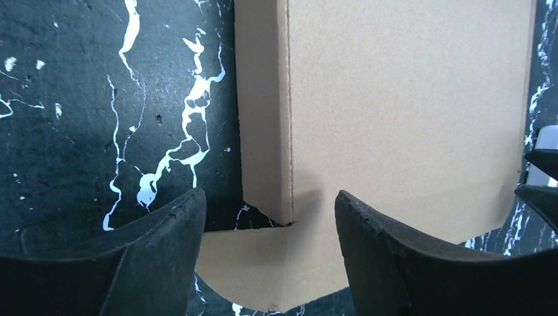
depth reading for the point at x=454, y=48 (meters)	0.202
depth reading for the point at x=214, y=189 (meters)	0.196
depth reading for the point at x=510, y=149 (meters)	0.256
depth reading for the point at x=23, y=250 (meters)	0.150
